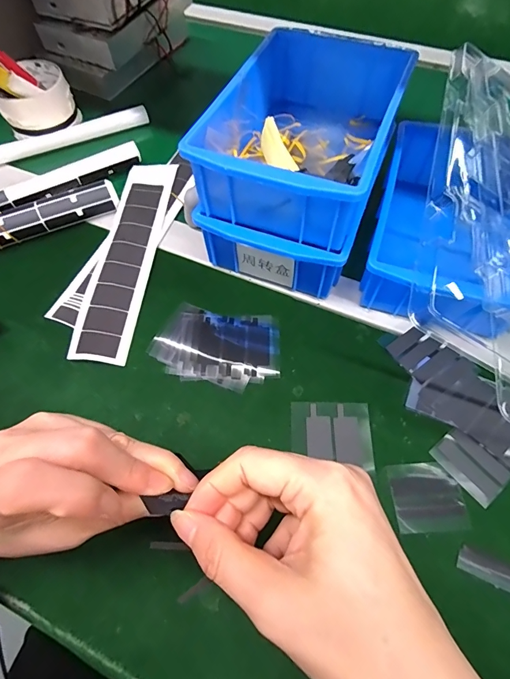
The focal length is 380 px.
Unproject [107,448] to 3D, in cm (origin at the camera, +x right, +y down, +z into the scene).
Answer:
(-6.5, 4.8, 16.7)

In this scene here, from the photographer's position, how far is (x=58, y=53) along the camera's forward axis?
0.514 meters

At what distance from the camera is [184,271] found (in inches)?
14.82

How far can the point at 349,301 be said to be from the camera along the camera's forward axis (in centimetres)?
35.1

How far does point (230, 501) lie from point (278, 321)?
0.636 feet

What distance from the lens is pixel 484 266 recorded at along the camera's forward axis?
316mm

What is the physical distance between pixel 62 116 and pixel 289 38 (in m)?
0.293

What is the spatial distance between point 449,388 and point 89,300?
322mm

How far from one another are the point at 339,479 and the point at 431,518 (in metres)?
0.160

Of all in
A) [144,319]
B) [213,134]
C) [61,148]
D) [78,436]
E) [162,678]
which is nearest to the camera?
[78,436]

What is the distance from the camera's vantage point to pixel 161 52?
562 mm

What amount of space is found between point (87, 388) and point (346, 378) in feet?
0.708

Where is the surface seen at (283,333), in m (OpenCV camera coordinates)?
(0.026, -0.005, 0.340)

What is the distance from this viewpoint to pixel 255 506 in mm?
189

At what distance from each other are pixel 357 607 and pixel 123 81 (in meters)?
0.649

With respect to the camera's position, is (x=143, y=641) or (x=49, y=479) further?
(x=143, y=641)

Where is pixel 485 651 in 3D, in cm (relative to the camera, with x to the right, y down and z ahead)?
(14.3, 19.3, 23.3)

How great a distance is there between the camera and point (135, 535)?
26.3 centimetres

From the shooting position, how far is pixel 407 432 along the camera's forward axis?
29.4 cm

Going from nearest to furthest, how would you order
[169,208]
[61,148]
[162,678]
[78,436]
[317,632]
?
1. [317,632]
2. [78,436]
3. [162,678]
4. [169,208]
5. [61,148]

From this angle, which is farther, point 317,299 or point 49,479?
point 317,299

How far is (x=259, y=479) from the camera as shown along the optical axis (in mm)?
164

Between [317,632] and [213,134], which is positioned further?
[213,134]
